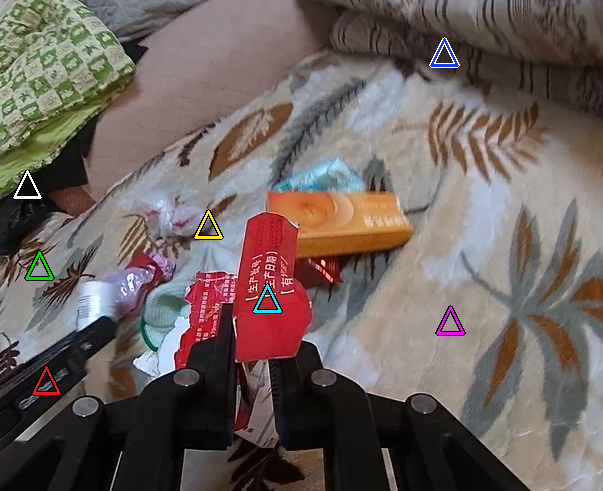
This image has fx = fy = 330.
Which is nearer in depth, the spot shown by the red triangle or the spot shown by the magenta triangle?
The spot shown by the red triangle.
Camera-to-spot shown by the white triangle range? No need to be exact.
Approximately 46 cm.
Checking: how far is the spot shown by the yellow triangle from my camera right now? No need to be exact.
Approximately 31 cm.
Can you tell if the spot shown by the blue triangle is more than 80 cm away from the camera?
no
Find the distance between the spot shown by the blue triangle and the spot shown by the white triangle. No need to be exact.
Just about 75 cm.
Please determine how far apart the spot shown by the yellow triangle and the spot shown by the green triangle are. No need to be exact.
Somewhere around 38 cm.
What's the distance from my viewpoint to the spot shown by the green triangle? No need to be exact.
Approximately 43 cm.
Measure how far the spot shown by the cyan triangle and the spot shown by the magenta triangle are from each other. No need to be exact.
Looks like 14 cm.
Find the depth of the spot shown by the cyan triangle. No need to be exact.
Looks like 9 cm.
